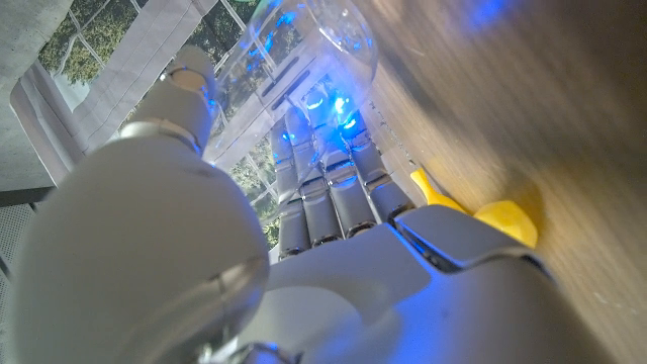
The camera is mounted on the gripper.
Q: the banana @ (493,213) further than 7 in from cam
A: No
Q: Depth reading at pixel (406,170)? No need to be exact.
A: Roughly 14 in
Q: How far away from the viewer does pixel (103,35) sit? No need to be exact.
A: Roughly 26 in
